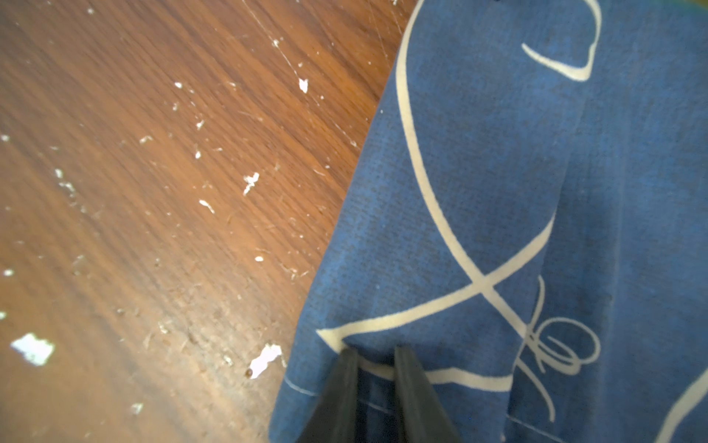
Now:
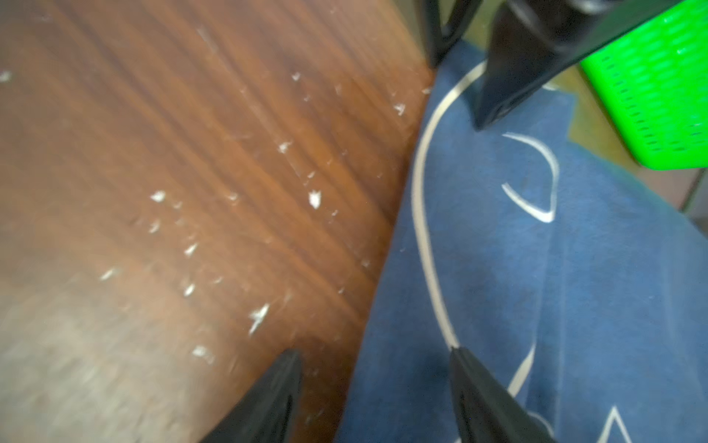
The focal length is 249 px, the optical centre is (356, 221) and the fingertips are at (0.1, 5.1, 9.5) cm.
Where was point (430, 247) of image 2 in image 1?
[412, 105]
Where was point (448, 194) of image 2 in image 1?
[441, 56]
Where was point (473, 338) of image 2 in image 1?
[464, 208]
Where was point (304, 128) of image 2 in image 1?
[295, 25]
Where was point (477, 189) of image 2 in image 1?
[486, 53]
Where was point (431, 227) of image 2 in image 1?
[414, 87]
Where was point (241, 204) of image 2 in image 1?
[240, 89]
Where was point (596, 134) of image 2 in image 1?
out of view
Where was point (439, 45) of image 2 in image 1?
out of view
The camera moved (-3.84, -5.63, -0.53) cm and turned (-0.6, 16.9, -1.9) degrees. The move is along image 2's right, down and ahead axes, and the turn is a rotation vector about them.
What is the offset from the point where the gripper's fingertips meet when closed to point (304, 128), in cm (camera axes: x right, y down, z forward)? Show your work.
Match in image 1: (295, 25)
Lens distortion: small
Corrected for the turn = (295, 25) rotated by (0.6, -16.9, 1.9) degrees = (215, -8)
Disparity in y = -8 - 128 = -136 px
Pixels from centre = -8 - 221 = -229 px
Depth = (focal length * move down - pixels from centre * move ahead) / disparity = (249 * (-5.63) - (-229) * (-0.53)) / (-136) = (-1401.87 - 121.37) / (-136) = -1523.24 / (-136) = 11.2 cm
Right of the camera ~ -2.4 cm
Down from the camera ~ -3.9 cm
Offset = (right, down, depth) - fingertips = (-2.4, -3.9, 11.2) - (0.1, 5.1, 9.5) = (-2.5, -9.0, 1.7) cm
Would the fingertips close on that exact spot? no
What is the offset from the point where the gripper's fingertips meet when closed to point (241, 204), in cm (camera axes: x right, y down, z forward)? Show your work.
Match in image 1: (240, 89)
Lens distortion: small
Corrected for the turn = (240, 89) rotated by (0.6, -16.9, 1.9) degrees = (138, 51)
Disparity in y = 51 - 204 = -153 px
Pixels from centre = 51 - 221 = -170 px
Depth = (focal length * move down - pixels from centre * move ahead) / disparity = (249 * (-5.63) - (-170) * (-0.53)) / (-153) = (-1401.87 - 90.1) / (-153) = -1491.97 / (-153) = 9.8 cm
Right of the camera = (x - centre x) * depth / focal length = (241 - 356) * 9.8 / 249 = -4.5 cm
Down from the camera = (y - centre y) * depth / focal length = (204 - 221) * 9.8 / 249 = -0.7 cm
Offset = (right, down, depth) - fingertips = (-4.5, -0.7, 9.8) - (0.1, 5.1, 9.5) = (-4.6, -5.8, 0.3) cm
Would the fingertips close on that exact spot? no
